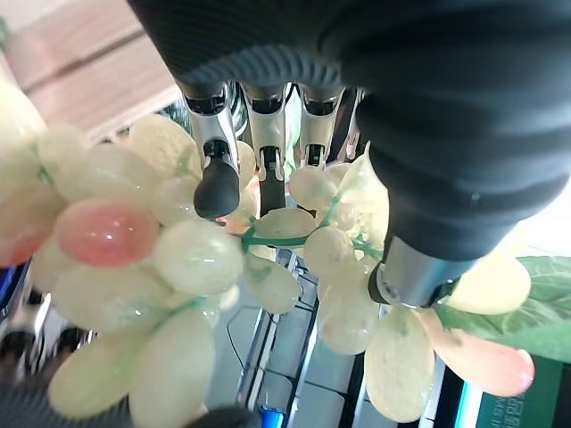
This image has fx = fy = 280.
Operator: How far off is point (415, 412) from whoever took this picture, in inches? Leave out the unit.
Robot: 3.8
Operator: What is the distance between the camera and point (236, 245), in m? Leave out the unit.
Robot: 0.122
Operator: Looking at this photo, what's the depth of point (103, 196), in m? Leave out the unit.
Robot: 0.116
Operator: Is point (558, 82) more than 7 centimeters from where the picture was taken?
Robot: no
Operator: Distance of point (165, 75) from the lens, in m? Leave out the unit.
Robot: 0.261
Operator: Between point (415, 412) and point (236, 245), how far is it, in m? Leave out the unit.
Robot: 0.091
